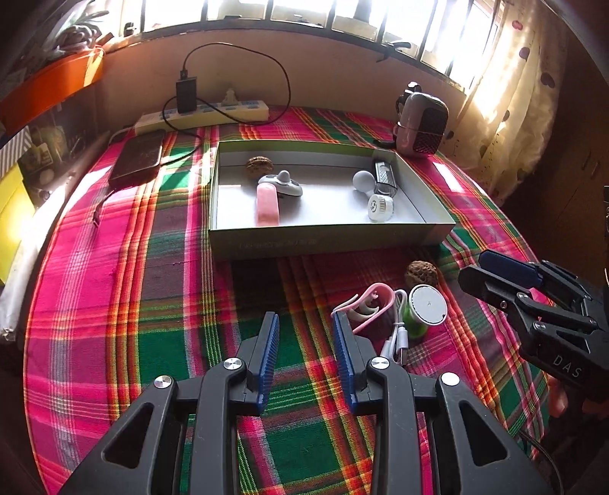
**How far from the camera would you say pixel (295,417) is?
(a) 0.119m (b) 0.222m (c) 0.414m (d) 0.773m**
a

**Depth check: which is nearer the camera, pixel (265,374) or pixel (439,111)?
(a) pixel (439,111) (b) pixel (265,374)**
b

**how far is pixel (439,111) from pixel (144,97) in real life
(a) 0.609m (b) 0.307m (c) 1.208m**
a

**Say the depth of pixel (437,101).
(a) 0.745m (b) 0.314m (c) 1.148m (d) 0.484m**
b

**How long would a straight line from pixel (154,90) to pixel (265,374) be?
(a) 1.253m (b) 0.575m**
b

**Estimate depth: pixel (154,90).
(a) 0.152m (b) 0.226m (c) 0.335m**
c

